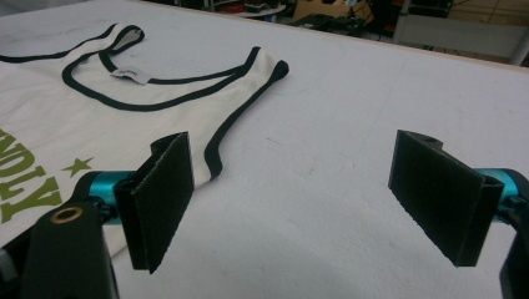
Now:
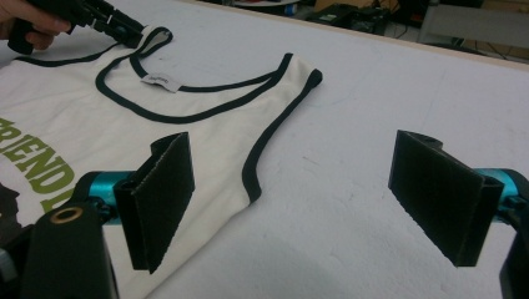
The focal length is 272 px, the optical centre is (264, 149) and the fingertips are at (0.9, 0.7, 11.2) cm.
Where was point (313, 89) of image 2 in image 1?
[279, 80]
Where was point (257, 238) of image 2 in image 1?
[218, 209]
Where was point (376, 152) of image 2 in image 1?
[336, 133]
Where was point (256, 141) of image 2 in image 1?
[221, 124]
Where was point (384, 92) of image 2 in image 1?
[348, 82]
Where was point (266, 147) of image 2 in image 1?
[230, 130]
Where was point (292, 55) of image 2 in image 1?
[259, 48]
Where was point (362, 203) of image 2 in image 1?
[320, 176]
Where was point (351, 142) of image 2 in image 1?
[313, 124]
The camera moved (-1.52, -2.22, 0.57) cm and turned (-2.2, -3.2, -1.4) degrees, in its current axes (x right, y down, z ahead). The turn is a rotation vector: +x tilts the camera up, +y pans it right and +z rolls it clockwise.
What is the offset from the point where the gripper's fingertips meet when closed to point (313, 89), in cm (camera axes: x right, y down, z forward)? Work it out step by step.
Match in image 1: (279, 80)
Lens distortion: small
Without the rotation = (279, 80) rotated by (2.2, 3.2, 1.4) degrees = (296, 69)
Parallax in y = 69 - 89 = -20 px
Pixels from centre = 69 - 149 = -80 px
Depth = (focal length * move down - pixels from centre * move ahead) / parallax = (272 * (-2.22) - (-80) * 0.57) / (-20) = (-603.84 - (-45.6)) / (-20) = -558.24 / (-20) = 27.9 cm
Right of the camera = (x - centre x) * depth / focal length = (313 - 264) * 27.9 / 272 = 5.0 cm
Down from the camera = (y - centre y) * depth / focal length = (89 - 149) * 27.9 / 272 = -6.2 cm
From the fingertips = (right, down, depth) - fingertips = (5.0, -6.2, 27.9) - (0.9, 0.7, 11.2) = (4.1, -6.9, 16.7) cm
Between the fingers? no
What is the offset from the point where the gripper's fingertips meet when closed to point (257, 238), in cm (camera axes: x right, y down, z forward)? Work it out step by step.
Match in image 1: (218, 209)
Lens distortion: small
Without the rotation = (218, 209) rotated by (2.2, 3.2, 1.4) degrees = (232, 197)
Parallax in y = 197 - 238 = -41 px
Pixels from centre = 197 - 149 = 48 px
Depth = (focal length * move down - pixels from centre * move ahead) / parallax = (272 * (-2.22) - 48 * 0.57) / (-41) = (-603.84 - 27.36) / (-41) = -631.2 / (-41) = 15.4 cm
Right of the camera = (x - centre x) * depth / focal length = (257 - 264) * 15.4 / 272 = -0.4 cm
Down from the camera = (y - centre y) * depth / focal length = (238 - 149) * 15.4 / 272 = 5.0 cm
From the fingertips = (right, down, depth) - fingertips = (-0.4, 5.0, 15.4) - (0.9, 0.7, 11.2) = (-1.3, 4.3, 4.2) cm
Between the fingers? no
